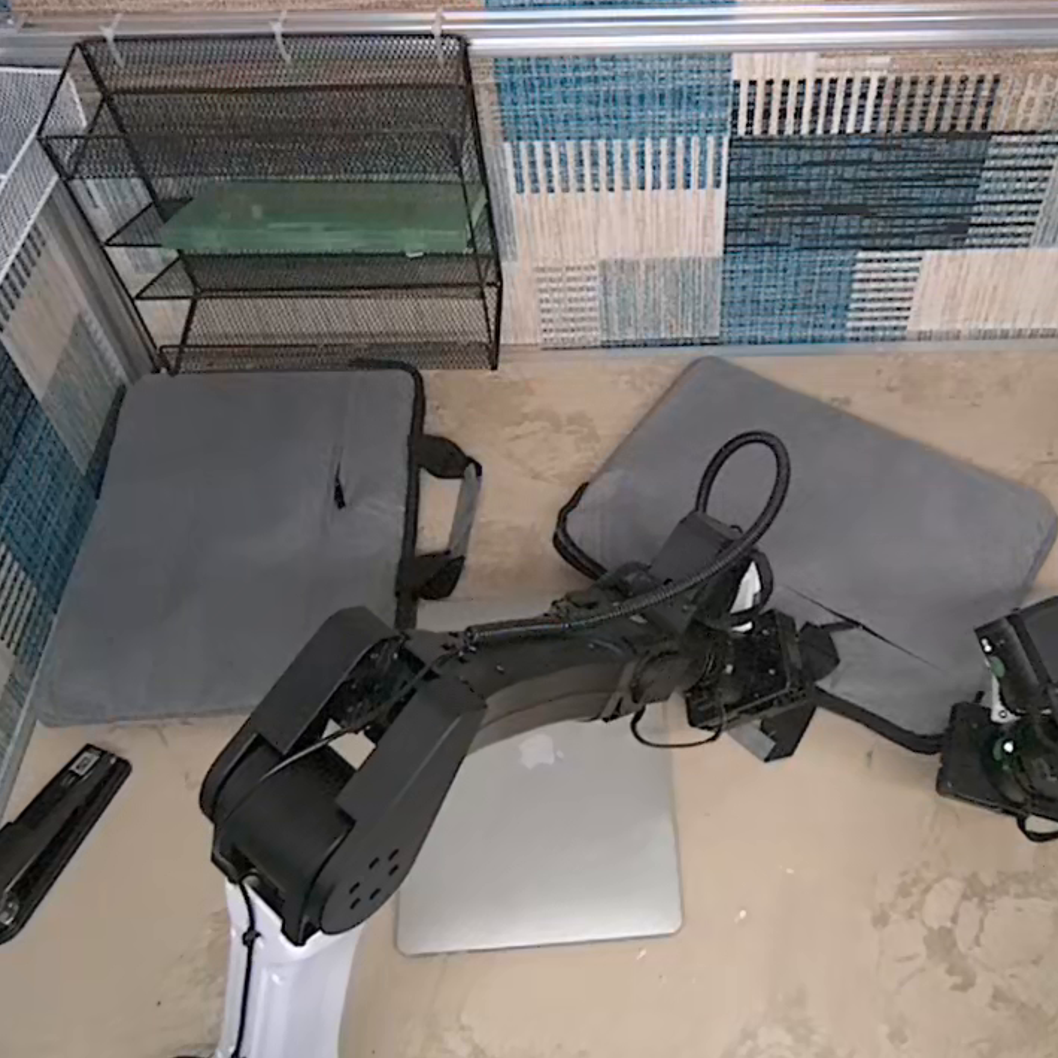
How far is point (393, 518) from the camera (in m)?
1.084
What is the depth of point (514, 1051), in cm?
80.5
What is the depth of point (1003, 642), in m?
0.737
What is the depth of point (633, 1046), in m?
0.806
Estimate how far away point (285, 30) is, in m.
0.932
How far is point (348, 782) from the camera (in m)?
0.533
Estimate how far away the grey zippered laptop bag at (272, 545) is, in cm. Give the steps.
Endpoints: (73, 545), (472, 545)
Physical span ≈ 38.0 cm
Span in pixels = 472 − 73 = 399 px
Focal length ≈ 1130 px
Depth = focal length × physical span ÷ span in pixels = 1130 × 38.0 ÷ 399 = 107.6 cm
